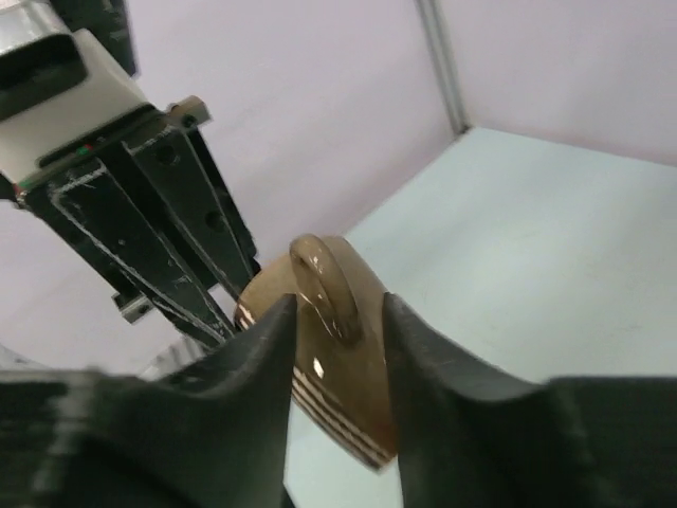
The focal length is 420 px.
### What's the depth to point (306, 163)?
78.4 cm

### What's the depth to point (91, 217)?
15.1 cm

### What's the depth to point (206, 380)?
7.5 cm

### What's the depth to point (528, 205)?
66.3 cm

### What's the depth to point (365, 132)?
82.2 cm

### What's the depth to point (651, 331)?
45.6 cm

